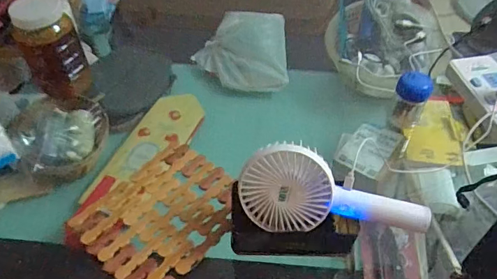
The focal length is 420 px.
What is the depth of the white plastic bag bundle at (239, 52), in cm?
98.5
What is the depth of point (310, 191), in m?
0.446
